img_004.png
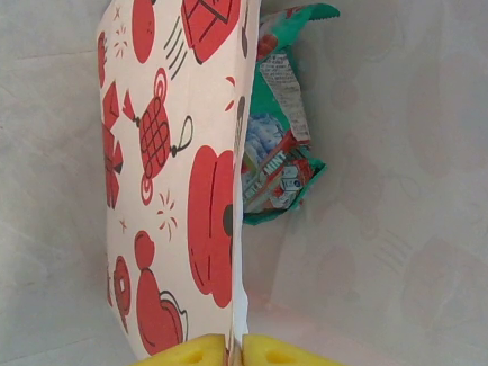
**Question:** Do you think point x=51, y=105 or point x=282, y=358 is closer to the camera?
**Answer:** Point x=282, y=358.

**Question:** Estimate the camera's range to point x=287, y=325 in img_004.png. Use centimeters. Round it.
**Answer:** About 39 cm.

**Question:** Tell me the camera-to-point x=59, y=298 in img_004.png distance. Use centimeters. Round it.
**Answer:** About 30 cm.

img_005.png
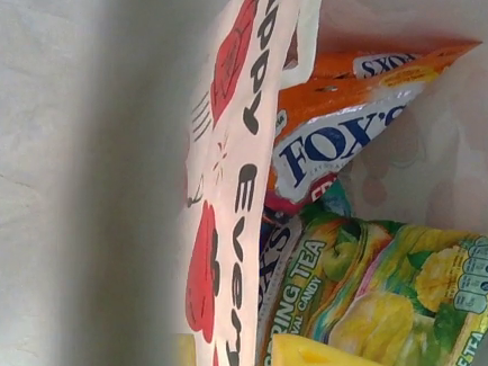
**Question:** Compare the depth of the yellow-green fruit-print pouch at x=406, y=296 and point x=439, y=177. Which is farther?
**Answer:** Point x=439, y=177.

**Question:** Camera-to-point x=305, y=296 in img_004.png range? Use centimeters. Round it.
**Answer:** About 39 cm.

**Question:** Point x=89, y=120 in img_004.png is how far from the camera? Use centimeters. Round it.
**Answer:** About 31 cm.

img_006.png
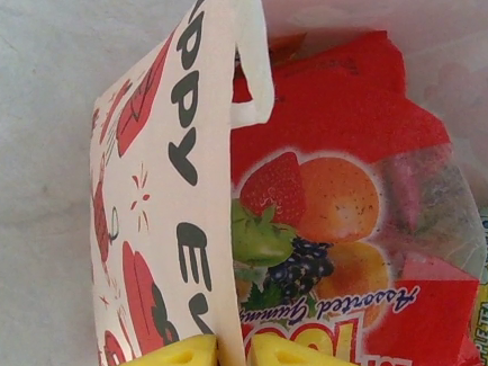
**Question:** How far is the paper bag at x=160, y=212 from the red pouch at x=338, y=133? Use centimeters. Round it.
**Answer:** About 8 cm.

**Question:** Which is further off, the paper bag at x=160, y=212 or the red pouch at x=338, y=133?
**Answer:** The red pouch.

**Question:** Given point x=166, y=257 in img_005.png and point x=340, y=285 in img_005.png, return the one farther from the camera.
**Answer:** Point x=166, y=257 in img_005.png.

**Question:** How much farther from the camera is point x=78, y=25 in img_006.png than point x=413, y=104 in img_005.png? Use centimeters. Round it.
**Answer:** 6 cm.

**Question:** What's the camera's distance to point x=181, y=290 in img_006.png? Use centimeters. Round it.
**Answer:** About 10 cm.

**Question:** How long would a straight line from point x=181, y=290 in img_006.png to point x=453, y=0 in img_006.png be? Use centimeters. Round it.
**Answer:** About 15 cm.

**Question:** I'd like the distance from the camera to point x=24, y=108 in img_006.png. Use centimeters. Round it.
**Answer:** About 30 cm.

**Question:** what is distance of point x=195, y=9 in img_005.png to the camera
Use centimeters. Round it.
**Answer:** About 38 cm.

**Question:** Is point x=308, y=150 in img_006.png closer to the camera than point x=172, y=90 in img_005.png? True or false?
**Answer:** True.

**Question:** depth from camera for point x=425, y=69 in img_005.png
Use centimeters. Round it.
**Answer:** About 22 cm.

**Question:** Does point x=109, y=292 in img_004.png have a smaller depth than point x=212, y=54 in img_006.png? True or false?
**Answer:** False.

